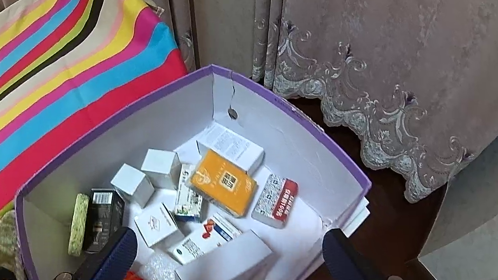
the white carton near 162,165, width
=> 1.9 inches
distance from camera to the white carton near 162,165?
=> 11.4 inches
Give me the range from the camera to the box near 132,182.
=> 10.9 inches
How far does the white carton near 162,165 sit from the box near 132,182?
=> 1.7 inches
